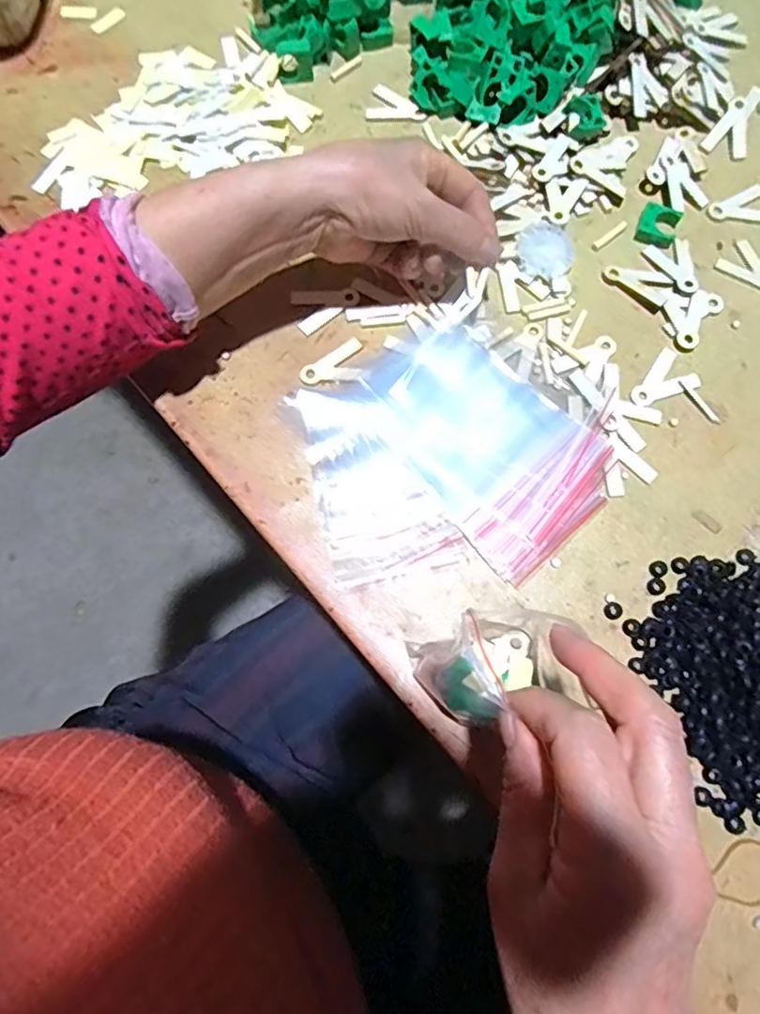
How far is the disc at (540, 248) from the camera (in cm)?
38.8
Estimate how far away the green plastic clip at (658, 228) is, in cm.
39.1
